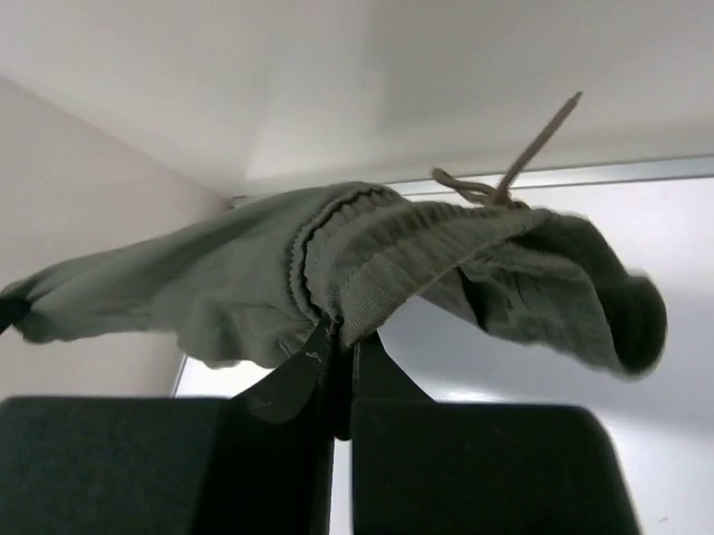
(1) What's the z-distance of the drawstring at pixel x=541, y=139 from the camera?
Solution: 0.468 meters
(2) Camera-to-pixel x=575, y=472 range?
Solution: 0.030 meters
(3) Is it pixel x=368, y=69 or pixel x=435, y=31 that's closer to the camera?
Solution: pixel x=435, y=31
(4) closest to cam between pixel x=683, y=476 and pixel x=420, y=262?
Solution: pixel x=420, y=262
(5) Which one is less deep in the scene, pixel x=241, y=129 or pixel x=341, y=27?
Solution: pixel x=341, y=27
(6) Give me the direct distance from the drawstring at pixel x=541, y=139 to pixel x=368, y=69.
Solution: 0.202 meters
